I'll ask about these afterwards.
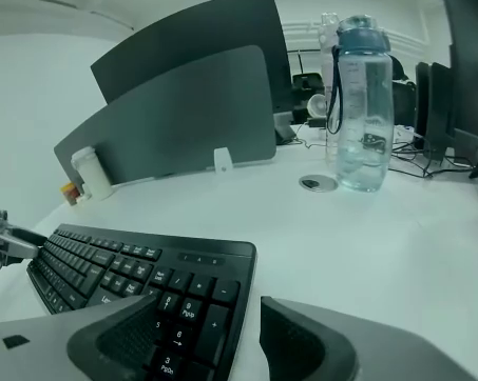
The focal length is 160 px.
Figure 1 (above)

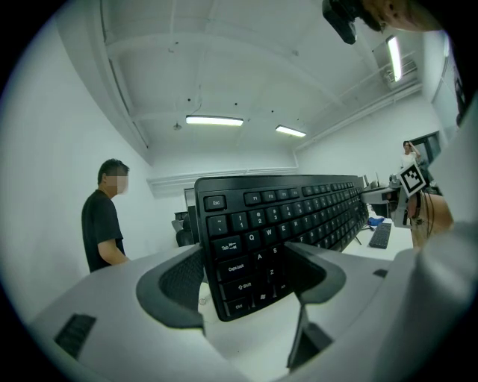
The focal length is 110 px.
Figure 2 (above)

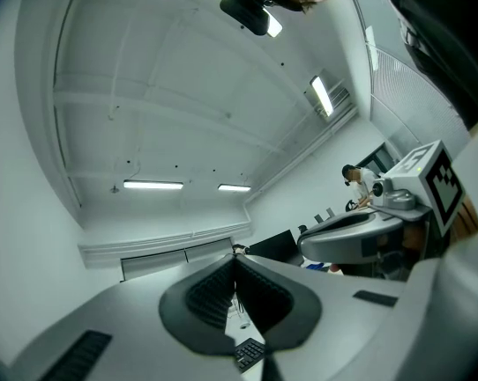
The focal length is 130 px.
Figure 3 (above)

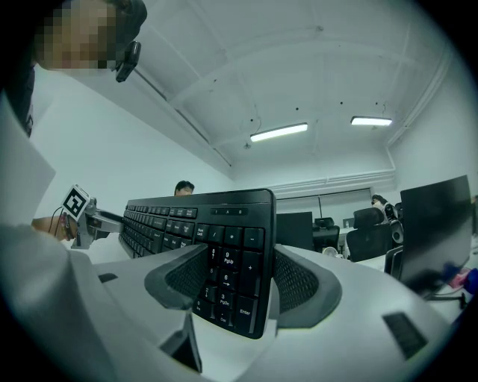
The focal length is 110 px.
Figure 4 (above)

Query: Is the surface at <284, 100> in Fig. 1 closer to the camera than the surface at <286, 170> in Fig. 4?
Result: yes
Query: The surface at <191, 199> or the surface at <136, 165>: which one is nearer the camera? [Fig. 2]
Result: the surface at <136, 165>
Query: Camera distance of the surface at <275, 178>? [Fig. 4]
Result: approx. 329.3 cm
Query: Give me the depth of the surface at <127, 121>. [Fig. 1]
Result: approx. 34.9 cm
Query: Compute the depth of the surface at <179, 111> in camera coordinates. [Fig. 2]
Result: approx. 194.5 cm
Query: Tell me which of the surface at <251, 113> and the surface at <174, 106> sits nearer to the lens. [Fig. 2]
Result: the surface at <174, 106>
